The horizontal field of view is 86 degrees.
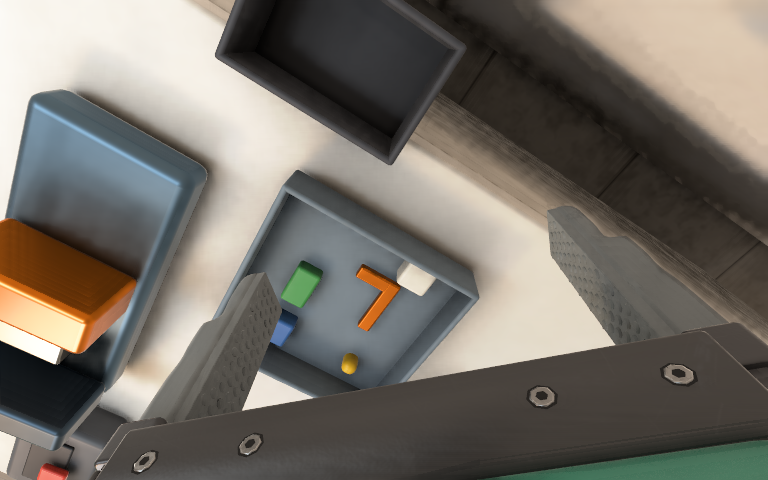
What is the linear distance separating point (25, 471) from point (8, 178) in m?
0.321

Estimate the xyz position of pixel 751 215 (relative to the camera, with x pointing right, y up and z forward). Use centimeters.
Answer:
(67.9, 4.5, 76.5)

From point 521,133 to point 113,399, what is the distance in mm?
975

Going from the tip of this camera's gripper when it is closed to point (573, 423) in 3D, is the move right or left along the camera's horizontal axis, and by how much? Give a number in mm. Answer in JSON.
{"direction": "right", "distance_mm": 19}

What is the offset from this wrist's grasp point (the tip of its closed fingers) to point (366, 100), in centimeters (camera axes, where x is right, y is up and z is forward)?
(-2.1, 10.7, 12.6)

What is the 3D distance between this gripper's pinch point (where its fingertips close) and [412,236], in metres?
0.179

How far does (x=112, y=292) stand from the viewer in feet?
1.006

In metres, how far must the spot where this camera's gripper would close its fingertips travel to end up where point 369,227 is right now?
0.146

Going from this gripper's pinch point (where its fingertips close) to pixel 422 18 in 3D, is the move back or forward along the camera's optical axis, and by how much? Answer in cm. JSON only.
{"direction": "forward", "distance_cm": 5.6}

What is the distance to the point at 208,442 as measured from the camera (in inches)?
2.99

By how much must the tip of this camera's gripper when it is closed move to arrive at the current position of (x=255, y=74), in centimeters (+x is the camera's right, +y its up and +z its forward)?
(-8.3, 10.5, 7.4)

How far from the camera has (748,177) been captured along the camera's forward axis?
47.9 centimetres

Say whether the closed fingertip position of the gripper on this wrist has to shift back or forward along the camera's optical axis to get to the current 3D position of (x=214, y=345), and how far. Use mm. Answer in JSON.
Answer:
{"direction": "back", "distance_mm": 37}

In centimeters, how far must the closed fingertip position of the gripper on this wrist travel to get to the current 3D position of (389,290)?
18.9

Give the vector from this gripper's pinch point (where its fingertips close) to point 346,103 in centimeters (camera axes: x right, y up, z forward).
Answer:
(-3.5, 10.5, 12.8)

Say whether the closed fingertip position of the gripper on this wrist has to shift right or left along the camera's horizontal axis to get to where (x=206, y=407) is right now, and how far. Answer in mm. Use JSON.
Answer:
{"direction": "left", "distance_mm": 56}

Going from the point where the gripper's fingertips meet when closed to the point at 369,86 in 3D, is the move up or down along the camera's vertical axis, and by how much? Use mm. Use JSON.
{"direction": "up", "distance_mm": 115}

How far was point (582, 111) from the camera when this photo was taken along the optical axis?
0.977 m

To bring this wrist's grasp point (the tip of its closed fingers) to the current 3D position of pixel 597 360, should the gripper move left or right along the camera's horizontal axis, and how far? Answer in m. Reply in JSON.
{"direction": "right", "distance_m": 0.028}

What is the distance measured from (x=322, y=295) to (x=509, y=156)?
41.0 centimetres
